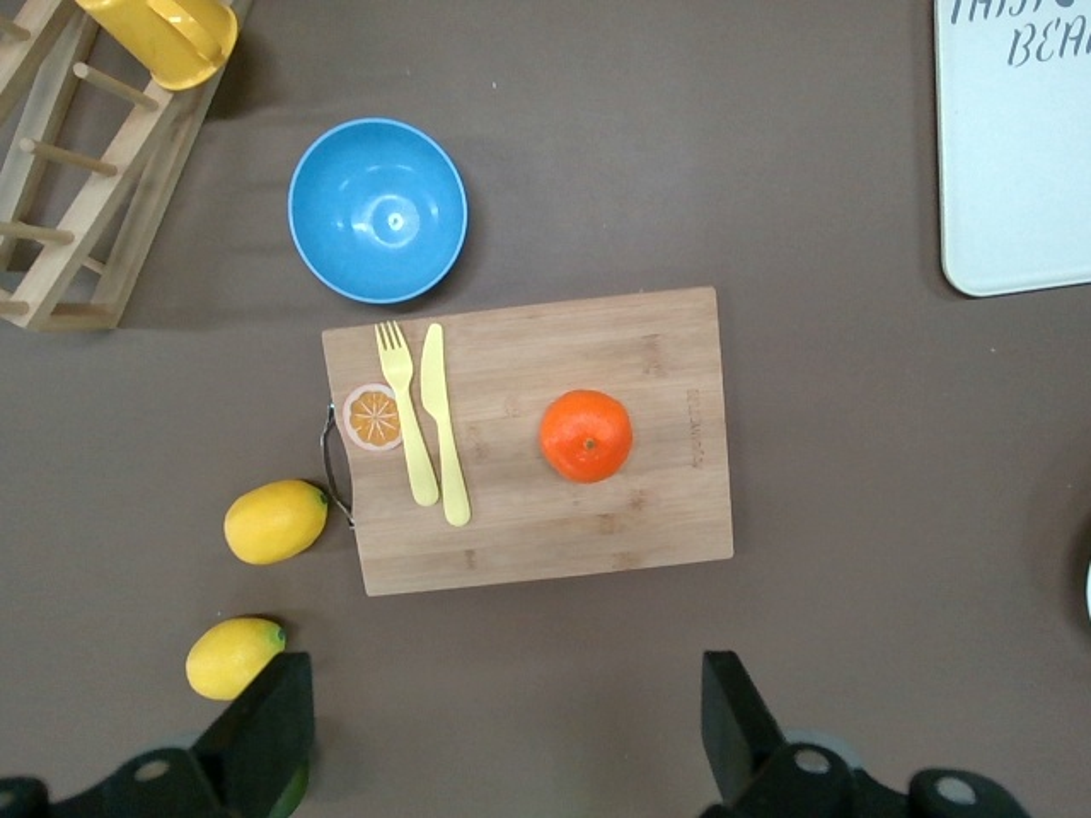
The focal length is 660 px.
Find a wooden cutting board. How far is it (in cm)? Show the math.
Location: (663, 495)
Edge pixels: (349, 463), (725, 422)
Size in the image = sqrt((725 - 349)^2 + (463 - 422)^2) = 378 px
Real size ≈ 32.5 cm
Depth = focal length * real size / size in the image = 660 * 32.5 / 378 = 56.7 cm
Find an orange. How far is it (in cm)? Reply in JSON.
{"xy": [587, 435], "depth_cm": 50.8}
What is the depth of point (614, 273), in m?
0.558
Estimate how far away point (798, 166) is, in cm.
54.6
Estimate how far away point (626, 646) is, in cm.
61.1
